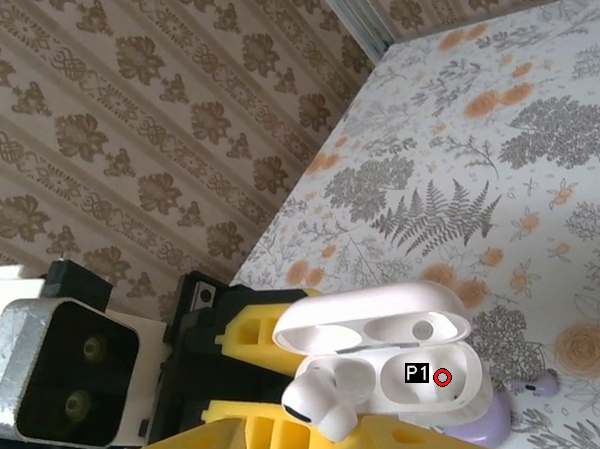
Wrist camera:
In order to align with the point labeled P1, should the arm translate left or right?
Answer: Pretty sure it's right.
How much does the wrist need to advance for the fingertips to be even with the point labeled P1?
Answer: About 2.6 cm along the axis.
